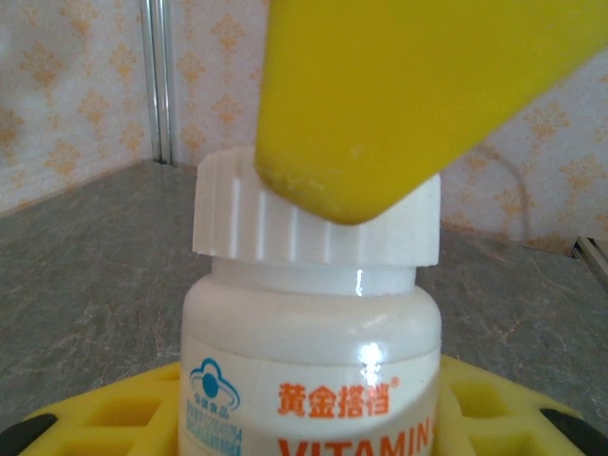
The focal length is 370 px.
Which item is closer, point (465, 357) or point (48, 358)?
point (48, 358)

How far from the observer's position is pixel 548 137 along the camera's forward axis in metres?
0.526

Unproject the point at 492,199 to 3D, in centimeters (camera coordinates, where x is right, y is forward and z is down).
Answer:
(30.5, 58.6, -4.7)

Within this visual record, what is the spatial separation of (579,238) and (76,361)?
2.191 ft

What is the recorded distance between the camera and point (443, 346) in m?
0.331

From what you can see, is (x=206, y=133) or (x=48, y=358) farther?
(x=206, y=133)

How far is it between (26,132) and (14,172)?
0.053 m

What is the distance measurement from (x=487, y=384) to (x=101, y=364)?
0.944ft

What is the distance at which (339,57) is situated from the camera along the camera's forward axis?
35 millimetres

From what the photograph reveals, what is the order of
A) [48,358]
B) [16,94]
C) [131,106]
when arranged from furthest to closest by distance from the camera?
[131,106], [16,94], [48,358]

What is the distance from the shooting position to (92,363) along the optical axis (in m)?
0.277

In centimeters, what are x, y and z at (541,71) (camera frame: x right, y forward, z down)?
(2.0, 3.1, -1.3)

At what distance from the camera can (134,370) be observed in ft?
0.907

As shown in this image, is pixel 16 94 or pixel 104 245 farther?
pixel 16 94

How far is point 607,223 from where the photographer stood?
1.808 feet

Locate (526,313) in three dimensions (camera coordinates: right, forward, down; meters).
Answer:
(0.237, 0.387, 0.088)

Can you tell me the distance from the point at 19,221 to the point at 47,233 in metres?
0.048

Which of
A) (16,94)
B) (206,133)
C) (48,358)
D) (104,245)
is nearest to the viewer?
(48,358)

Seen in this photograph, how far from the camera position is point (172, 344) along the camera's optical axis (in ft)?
0.989

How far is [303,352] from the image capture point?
2.03 inches

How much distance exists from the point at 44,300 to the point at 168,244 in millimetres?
135

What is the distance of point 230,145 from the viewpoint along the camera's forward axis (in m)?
0.692

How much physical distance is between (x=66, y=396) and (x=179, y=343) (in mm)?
82
